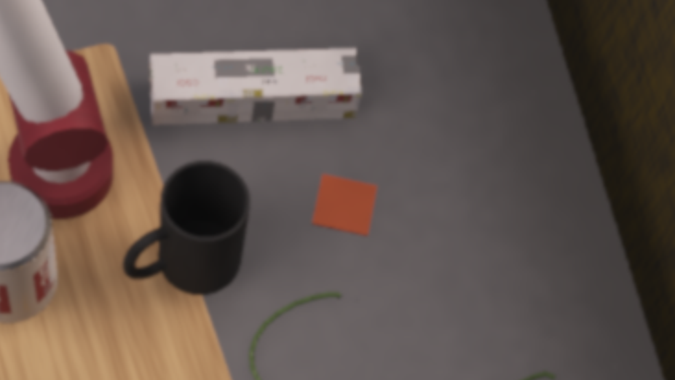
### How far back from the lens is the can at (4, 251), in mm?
1090 mm

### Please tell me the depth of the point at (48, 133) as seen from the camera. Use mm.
1107 mm

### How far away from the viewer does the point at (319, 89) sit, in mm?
1263 mm

